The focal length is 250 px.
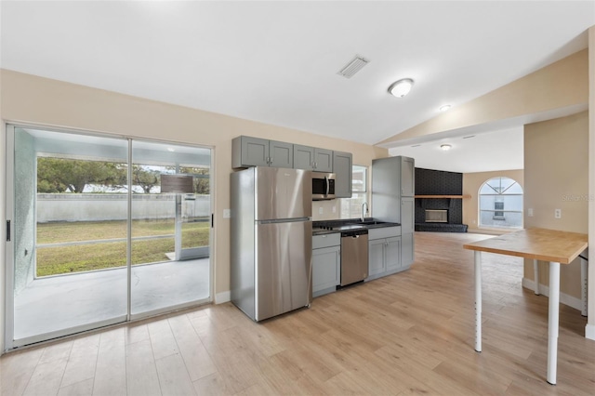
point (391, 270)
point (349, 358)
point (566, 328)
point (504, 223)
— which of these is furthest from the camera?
point (504, 223)

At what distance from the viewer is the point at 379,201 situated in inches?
197

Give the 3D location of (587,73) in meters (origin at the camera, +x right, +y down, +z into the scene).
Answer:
(3.18, -1.36, 2.73)

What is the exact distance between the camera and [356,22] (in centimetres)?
223

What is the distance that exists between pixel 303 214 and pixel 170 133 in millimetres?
1860

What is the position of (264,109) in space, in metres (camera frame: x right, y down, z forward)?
(-0.44, -1.19, 3.33)

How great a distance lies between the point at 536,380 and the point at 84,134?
4.54 metres

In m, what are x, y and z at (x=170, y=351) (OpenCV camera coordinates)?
(-1.14, 1.38, 2.24)

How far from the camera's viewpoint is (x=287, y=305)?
297 cm

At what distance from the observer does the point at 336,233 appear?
143 inches

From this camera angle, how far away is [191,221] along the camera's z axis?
3359mm

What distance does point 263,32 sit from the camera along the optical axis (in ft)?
7.22

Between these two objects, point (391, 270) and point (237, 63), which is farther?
point (391, 270)

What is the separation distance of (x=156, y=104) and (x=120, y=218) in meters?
1.37

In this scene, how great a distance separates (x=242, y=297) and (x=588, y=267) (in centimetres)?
364

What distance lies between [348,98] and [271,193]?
1699 mm

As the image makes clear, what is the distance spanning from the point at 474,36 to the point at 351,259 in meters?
3.04

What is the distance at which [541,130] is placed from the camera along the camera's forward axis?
3.54 metres

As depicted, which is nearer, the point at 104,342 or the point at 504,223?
the point at 104,342

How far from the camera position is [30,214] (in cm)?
244

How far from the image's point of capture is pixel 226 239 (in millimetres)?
3324

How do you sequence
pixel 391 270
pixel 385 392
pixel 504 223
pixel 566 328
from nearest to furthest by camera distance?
1. pixel 385 392
2. pixel 566 328
3. pixel 391 270
4. pixel 504 223

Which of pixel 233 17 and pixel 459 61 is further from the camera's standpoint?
pixel 459 61
